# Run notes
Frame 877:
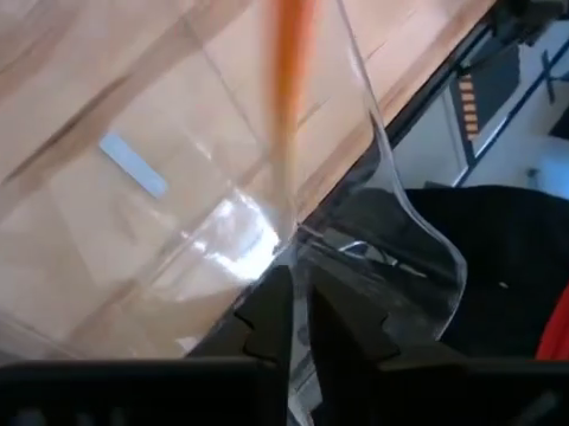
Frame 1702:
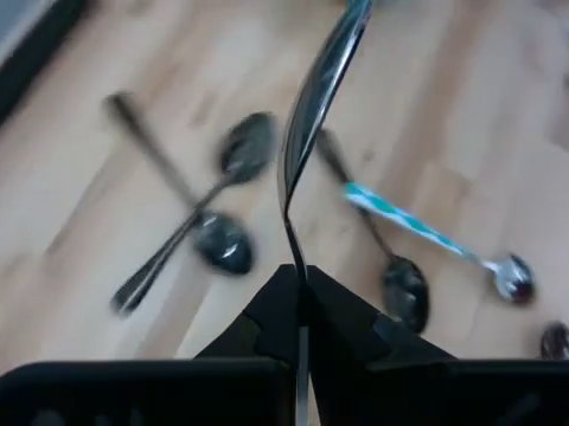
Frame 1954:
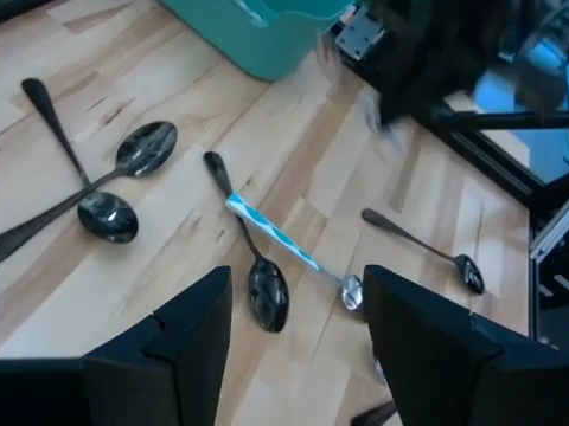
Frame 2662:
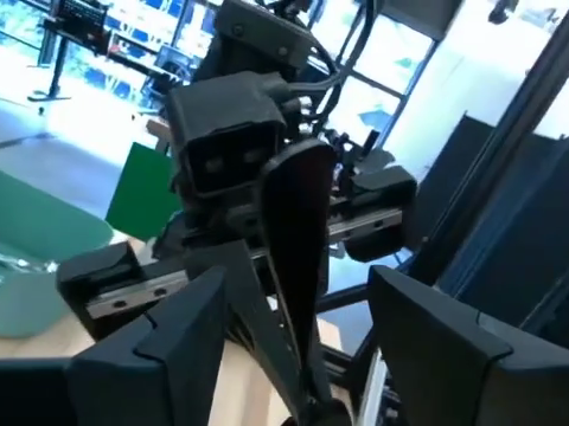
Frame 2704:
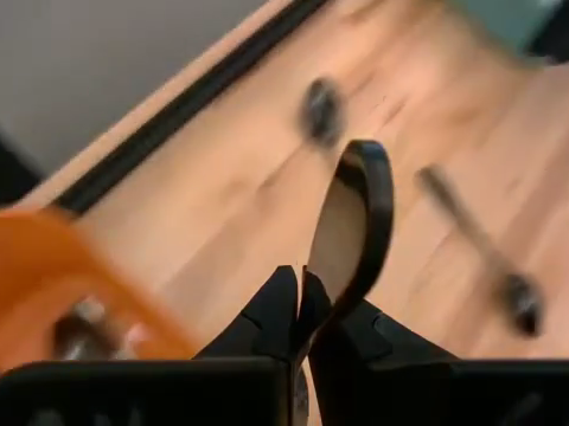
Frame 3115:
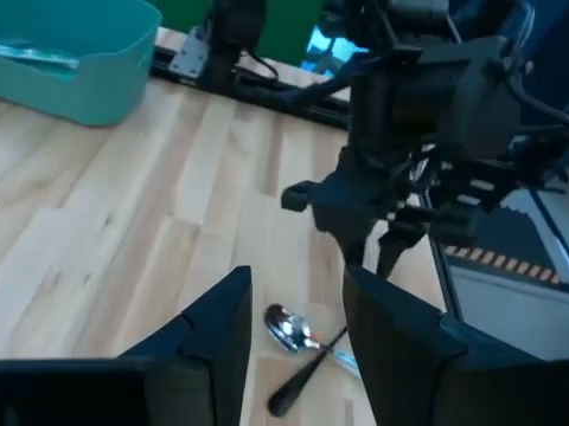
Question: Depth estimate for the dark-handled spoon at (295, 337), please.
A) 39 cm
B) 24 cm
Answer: A) 39 cm

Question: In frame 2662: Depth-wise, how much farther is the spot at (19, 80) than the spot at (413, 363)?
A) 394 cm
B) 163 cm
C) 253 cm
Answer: A) 394 cm

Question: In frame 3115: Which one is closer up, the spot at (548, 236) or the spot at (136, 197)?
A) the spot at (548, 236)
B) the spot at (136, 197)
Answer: B) the spot at (136, 197)

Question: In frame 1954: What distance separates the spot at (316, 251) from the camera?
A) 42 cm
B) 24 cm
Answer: A) 42 cm

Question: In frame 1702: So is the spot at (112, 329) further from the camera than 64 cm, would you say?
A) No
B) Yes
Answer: A) No

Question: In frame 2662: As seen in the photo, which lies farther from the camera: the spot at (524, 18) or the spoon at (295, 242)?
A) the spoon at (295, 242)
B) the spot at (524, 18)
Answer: B) the spot at (524, 18)

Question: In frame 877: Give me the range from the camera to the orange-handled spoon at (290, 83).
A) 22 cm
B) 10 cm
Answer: A) 22 cm

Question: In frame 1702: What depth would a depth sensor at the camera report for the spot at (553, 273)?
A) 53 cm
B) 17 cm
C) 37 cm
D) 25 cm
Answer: C) 37 cm

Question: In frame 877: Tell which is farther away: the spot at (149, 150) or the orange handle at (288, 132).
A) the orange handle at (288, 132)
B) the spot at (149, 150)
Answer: A) the orange handle at (288, 132)

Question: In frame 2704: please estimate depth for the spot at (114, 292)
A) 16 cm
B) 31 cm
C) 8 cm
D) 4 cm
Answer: B) 31 cm

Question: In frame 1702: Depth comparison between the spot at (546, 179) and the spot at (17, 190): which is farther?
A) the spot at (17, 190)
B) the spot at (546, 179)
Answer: B) the spot at (546, 179)

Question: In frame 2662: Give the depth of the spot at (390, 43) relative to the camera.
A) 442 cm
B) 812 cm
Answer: A) 442 cm

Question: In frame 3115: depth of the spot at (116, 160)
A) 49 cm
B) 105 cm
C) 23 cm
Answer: A) 49 cm

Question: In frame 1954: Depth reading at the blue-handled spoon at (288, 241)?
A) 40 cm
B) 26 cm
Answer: A) 40 cm

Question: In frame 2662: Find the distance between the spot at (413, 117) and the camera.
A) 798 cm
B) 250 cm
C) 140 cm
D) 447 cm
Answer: D) 447 cm

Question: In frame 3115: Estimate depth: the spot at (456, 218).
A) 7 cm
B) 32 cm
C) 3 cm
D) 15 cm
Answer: B) 32 cm

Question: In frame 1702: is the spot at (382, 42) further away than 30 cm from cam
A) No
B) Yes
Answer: B) Yes

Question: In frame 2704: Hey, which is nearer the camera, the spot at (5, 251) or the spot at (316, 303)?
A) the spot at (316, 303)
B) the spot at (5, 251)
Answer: A) the spot at (316, 303)

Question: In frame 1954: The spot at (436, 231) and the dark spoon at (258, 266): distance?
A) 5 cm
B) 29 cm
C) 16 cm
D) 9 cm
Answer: B) 29 cm

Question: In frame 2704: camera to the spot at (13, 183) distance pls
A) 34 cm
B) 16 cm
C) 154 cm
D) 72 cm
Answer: D) 72 cm

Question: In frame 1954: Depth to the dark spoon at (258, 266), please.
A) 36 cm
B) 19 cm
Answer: A) 36 cm

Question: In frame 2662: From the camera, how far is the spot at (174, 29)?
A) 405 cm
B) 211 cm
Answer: A) 405 cm

